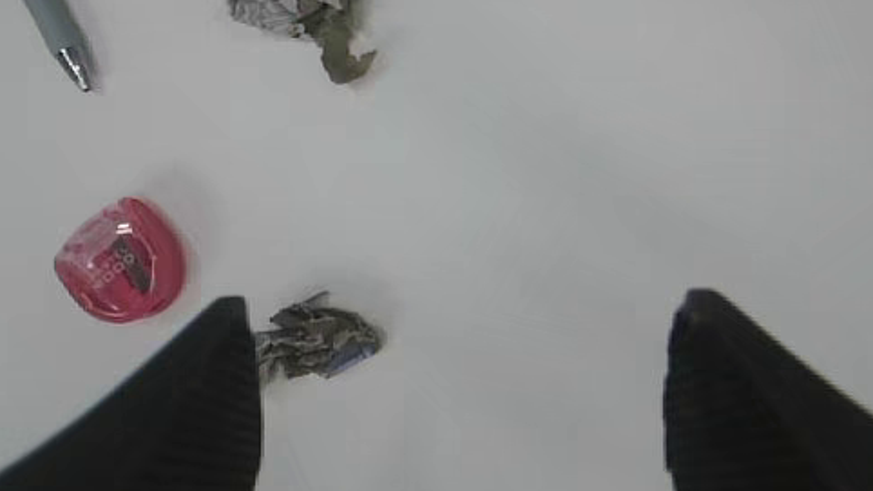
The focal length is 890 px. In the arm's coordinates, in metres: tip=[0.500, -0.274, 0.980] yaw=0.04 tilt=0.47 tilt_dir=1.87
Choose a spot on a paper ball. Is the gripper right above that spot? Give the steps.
Paper ball: at (317, 334)
Where the gripper would land: (517, 217)
Offset right in the image ≈ -0.068 m
Offset up in the image ≈ -0.038 m
Image right, in the arm's axes = (cos(yaw), sin(yaw)) = (cos(0.04), sin(0.04)) = (0.999, 0.040)
Image up, in the arm's axes = (-sin(yaw), cos(yaw)) = (-0.040, 0.999)
Move = offset right × image right + offset up × image up = -0.068 × (0.999, 0.040) + (-0.038) × (-0.040, 0.999) = (-0.066, -0.041) m
New position = tip + move = (0.500, -0.274) + (-0.066, -0.041) = (0.434, -0.315) m
Distance to move = √((-0.066)² + (-0.041)²) = 0.078 m
Lined up (within 0.02 m)? 0.078 ≥ 0.02, so no
